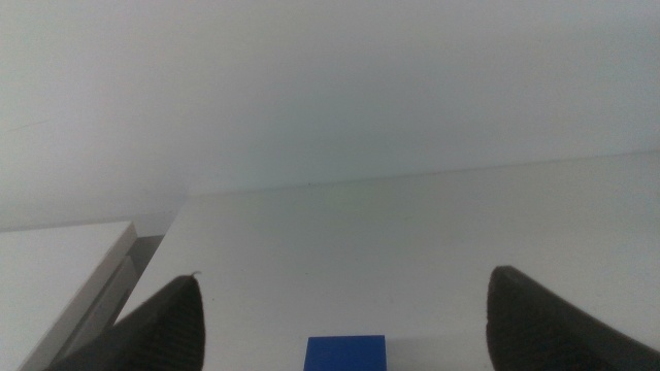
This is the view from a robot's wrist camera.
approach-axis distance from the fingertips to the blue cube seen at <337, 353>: 14 centimetres
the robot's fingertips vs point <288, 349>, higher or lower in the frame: higher
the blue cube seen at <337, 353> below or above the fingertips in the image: below
